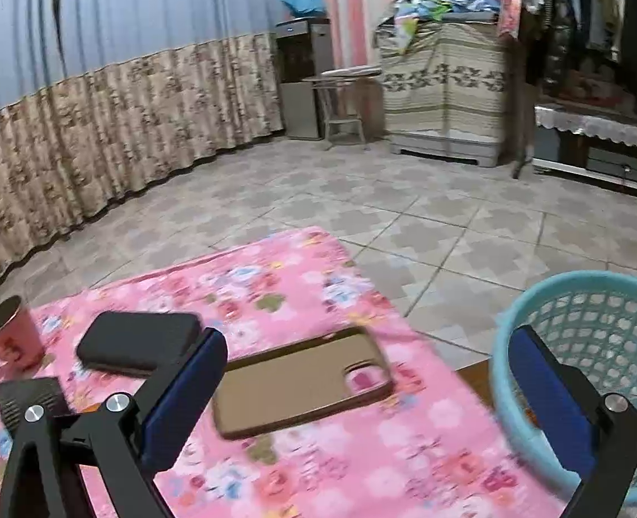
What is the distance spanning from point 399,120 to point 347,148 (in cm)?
50.3

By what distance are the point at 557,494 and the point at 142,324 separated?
0.399 meters

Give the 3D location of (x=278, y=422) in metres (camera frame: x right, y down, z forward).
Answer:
(-0.032, 0.121, 0.237)

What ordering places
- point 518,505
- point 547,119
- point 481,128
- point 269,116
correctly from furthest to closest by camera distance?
1. point 269,116
2. point 481,128
3. point 547,119
4. point 518,505

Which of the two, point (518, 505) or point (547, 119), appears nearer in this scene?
point (518, 505)

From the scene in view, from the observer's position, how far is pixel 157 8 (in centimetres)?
177.9

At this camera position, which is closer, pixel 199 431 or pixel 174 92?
pixel 199 431

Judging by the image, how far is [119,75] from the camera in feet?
5.952

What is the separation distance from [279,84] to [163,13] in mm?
1212

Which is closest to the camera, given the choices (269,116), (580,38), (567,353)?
(567,353)

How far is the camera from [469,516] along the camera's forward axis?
0.154 metres

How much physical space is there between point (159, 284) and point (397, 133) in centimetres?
199.2

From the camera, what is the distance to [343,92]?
96.55 inches

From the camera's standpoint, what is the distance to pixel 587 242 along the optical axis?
1075 mm

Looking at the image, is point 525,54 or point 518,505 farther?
point 525,54

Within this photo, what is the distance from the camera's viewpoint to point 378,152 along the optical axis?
88.82 inches

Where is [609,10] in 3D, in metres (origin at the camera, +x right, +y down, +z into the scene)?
(1.308, -1.147, 0.836)

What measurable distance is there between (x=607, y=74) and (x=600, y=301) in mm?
2058

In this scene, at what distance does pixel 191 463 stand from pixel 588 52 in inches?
78.18

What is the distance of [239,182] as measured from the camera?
6.893 ft

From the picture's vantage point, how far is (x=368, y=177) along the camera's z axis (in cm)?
188.0

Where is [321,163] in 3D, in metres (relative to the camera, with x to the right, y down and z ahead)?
(0.015, -0.613, 2.188)

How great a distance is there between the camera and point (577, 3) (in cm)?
96.4
